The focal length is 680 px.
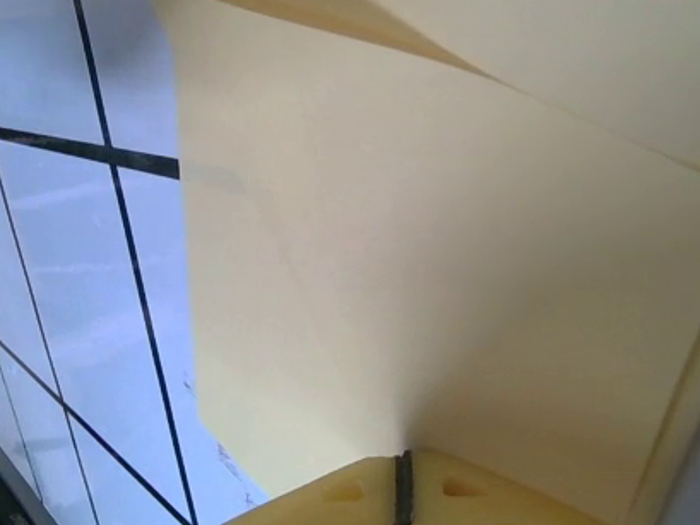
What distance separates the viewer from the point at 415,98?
0.073 m

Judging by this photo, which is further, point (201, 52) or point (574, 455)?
point (201, 52)

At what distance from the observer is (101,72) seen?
0.136 metres

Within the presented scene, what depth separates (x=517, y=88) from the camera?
2.47 inches

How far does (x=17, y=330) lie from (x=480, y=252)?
249 mm

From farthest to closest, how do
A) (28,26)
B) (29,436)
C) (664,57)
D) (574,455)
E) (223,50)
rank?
(29,436), (28,26), (223,50), (574,455), (664,57)

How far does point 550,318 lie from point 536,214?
0.036 ft

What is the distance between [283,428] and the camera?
0.400 feet

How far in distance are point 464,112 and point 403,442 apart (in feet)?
0.160

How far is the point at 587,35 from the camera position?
5.6 centimetres

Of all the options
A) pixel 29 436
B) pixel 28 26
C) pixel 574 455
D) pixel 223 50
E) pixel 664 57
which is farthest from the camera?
pixel 29 436

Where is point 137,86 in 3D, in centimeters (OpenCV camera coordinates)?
(-3.9, -3.2, 12.5)

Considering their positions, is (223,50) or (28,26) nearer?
(223,50)

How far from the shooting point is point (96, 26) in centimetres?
13.1

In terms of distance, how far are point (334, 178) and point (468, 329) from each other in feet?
0.087

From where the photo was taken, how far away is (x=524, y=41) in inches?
2.38

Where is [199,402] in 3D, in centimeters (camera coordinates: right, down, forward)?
(-3.2, 3.0, 14.9)

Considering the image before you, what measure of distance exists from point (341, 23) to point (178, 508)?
5.89 inches

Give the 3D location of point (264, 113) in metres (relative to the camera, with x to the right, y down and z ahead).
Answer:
(-0.012, -0.021, 0.096)

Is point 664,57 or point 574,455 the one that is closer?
point 664,57

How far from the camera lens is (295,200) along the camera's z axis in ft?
0.318

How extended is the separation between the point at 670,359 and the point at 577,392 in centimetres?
1.2

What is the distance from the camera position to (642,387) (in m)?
0.062
